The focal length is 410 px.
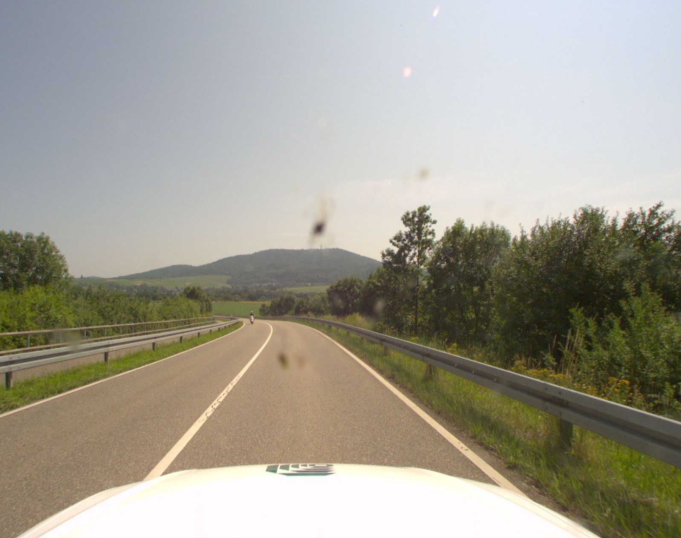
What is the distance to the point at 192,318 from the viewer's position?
41.6 m

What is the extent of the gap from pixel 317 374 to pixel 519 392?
5.17 m

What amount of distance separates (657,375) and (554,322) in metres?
3.44

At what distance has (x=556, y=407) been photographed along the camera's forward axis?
13.7ft

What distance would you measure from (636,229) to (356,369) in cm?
715

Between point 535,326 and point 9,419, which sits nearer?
point 9,419

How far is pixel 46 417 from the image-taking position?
5318mm

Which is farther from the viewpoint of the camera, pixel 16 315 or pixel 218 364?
pixel 16 315

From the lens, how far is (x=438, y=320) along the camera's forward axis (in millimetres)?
18205

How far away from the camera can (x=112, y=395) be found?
22.4 ft

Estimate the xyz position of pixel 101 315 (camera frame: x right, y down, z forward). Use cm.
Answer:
(-1351, 255, 2169)

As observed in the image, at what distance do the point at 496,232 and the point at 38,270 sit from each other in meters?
20.9

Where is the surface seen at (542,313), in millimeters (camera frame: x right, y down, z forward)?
(4384, 1013, 9627)

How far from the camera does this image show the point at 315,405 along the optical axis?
20.5 feet

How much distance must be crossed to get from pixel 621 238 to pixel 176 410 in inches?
357

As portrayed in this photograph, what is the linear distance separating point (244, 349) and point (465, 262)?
407 inches

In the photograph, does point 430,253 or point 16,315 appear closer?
point 16,315

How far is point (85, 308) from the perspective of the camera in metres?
18.9

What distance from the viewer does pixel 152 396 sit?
679 cm

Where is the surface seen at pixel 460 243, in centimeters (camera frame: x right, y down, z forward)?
(525, -104, 1948)

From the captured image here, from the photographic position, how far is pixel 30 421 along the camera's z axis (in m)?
5.04

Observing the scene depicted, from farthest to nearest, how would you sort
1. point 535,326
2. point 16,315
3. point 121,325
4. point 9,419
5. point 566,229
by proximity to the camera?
point 121,325, point 16,315, point 566,229, point 535,326, point 9,419

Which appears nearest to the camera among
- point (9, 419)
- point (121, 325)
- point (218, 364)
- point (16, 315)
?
point (9, 419)
